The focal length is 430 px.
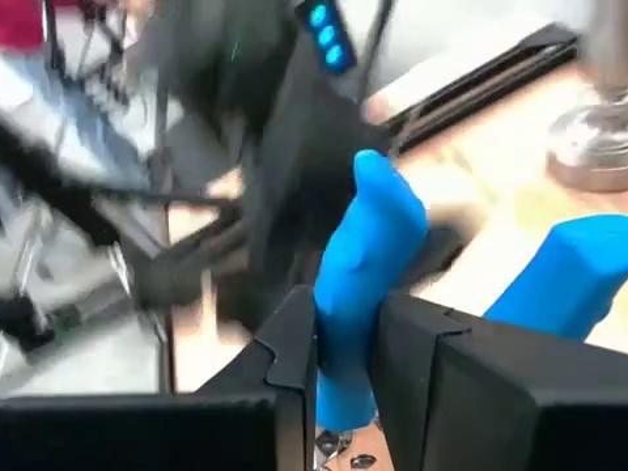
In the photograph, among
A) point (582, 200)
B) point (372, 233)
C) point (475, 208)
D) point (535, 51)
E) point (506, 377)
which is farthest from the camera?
point (535, 51)

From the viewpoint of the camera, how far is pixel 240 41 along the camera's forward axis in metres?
0.196

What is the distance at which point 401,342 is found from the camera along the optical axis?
0.081 m

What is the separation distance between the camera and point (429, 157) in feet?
2.035

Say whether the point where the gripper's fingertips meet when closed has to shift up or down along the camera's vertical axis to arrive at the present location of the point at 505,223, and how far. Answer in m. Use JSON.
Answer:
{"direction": "up", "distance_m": 0.033}

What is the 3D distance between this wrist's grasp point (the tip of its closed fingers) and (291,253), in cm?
9.5

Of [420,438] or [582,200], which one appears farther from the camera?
[582,200]

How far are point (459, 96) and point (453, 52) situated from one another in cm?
13.0

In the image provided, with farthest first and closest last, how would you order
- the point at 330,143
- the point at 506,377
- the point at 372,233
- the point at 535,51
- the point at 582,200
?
the point at 535,51, the point at 582,200, the point at 330,143, the point at 372,233, the point at 506,377

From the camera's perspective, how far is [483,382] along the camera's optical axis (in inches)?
2.12

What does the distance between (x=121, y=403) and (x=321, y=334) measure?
65 millimetres

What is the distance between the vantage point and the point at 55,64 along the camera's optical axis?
165.7cm

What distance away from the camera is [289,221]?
0.203 metres

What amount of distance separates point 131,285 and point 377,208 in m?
0.620

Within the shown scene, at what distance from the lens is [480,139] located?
1.971 ft

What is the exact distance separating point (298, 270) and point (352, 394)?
0.344 ft

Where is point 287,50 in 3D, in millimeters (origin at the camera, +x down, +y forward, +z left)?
(-94, 215, 14)

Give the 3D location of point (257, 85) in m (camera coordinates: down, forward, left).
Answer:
(-0.075, 0.211, 0.029)

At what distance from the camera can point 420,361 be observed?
7.2 cm

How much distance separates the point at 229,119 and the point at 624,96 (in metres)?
0.421

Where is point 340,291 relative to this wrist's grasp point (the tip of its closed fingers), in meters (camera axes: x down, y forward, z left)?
(-0.006, -0.015, 0.002)

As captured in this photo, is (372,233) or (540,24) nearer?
(372,233)

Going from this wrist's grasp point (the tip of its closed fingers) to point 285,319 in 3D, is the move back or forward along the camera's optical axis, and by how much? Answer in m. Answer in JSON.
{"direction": "back", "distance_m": 0.026}

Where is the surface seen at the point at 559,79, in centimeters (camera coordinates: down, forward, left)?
(-22.2, 60.7, -34.8)

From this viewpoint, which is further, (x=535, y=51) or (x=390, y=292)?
(x=535, y=51)

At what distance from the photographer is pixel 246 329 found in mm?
211

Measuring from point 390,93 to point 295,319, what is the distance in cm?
72.0
